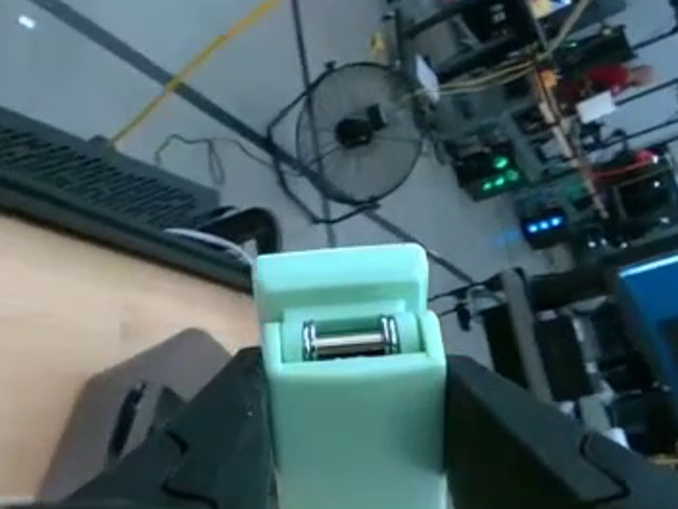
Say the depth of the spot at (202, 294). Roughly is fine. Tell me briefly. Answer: 50 cm, roughly.
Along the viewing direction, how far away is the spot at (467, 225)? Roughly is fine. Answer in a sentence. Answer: That's 507 cm.
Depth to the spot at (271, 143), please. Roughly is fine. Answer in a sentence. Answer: It's about 262 cm away.
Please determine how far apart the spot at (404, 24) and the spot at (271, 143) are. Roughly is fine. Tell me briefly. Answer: About 283 cm.
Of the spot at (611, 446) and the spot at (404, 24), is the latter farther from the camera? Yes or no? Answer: Yes
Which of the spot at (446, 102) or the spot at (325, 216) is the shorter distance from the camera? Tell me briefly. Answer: Should be the spot at (325, 216).
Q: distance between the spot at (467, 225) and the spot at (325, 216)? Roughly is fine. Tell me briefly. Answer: approx 246 cm
